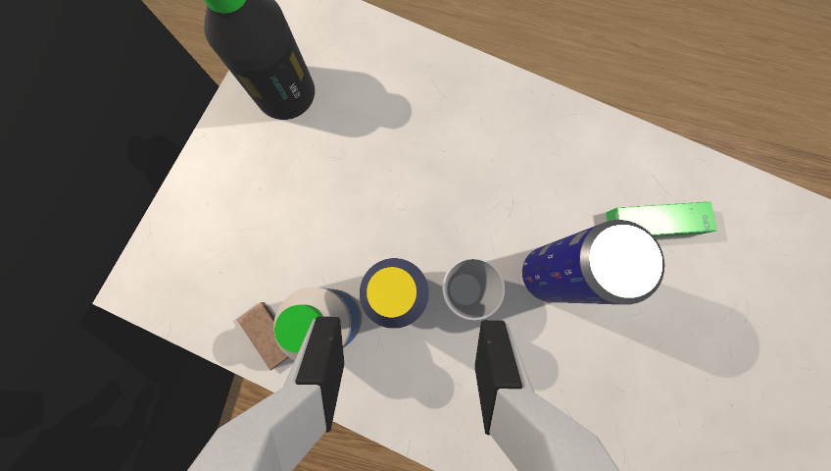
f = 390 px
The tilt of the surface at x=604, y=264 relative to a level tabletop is 0 deg.
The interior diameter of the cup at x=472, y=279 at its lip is 1.9in.
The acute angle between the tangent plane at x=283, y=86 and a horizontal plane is 90 deg.
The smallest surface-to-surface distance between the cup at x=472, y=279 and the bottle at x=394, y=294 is 0.5in.
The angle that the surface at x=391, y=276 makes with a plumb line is 90 deg.
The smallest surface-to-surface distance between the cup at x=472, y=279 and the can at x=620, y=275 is 1.2in.
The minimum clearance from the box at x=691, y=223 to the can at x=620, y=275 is 1.7in.
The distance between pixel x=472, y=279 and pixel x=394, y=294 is 5.8in.
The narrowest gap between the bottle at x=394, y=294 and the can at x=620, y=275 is 3.7in.
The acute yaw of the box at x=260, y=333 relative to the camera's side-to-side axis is 54 deg.
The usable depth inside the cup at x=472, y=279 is 1.9in.
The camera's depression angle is 81 deg.
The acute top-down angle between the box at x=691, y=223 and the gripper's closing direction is 5 deg.
